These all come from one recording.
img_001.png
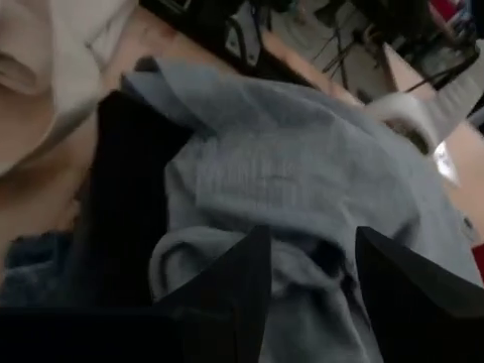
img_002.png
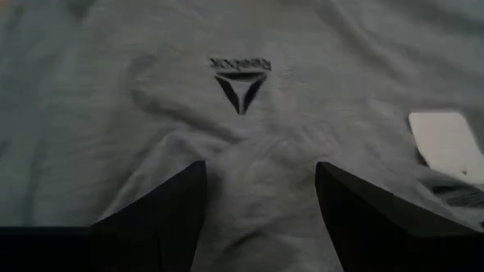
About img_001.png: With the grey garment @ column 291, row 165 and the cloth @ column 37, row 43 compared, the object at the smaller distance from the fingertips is the grey garment.
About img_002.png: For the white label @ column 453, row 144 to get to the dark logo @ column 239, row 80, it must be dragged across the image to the left.
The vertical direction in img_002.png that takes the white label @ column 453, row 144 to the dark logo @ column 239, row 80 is up.
